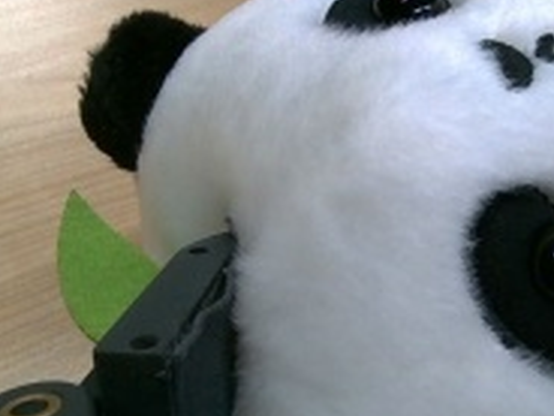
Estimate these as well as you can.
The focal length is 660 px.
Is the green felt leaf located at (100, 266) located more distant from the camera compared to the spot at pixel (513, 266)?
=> Yes.
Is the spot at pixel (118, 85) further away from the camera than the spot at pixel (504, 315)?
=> Yes.
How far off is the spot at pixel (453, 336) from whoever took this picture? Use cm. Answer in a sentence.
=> The depth of the spot at pixel (453, 336) is 7.3cm.
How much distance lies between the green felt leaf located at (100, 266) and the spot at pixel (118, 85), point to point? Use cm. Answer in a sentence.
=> distance from the green felt leaf located at (100, 266) to the spot at pixel (118, 85) is roughly 5.9cm
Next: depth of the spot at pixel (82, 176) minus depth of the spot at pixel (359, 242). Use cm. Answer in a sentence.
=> The offset in depth of the spot at pixel (82, 176) relative to the spot at pixel (359, 242) is 11.0cm.
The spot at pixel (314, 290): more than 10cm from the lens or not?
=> No.
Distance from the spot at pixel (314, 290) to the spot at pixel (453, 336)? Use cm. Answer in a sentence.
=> The 3D distance between the spot at pixel (453, 336) and the spot at pixel (314, 290) comes to 1.8cm.
